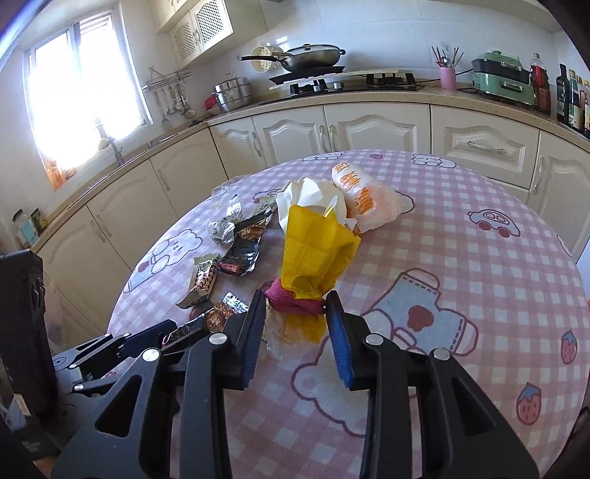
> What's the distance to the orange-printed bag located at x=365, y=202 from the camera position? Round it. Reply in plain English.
Measured from the camera, the orange-printed bag located at x=365, y=202 is 20 cm away.
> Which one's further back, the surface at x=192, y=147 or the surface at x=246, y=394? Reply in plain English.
For the surface at x=192, y=147 versus the surface at x=246, y=394, the deeper object is the surface at x=192, y=147.
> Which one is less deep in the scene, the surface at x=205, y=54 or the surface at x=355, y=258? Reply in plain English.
Of the surface at x=355, y=258 and the surface at x=205, y=54, the one nearer the lens is the surface at x=355, y=258.
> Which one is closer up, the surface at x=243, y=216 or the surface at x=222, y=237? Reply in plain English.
Of the two, the surface at x=243, y=216 and the surface at x=222, y=237, the one nearest the camera is the surface at x=222, y=237.
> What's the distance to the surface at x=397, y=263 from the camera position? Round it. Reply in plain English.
The picture puts the surface at x=397, y=263 at a depth of 18 cm.
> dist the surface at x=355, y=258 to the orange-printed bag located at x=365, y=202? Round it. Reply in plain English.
The Euclidean distance from the surface at x=355, y=258 to the orange-printed bag located at x=365, y=202 measures 5 cm.
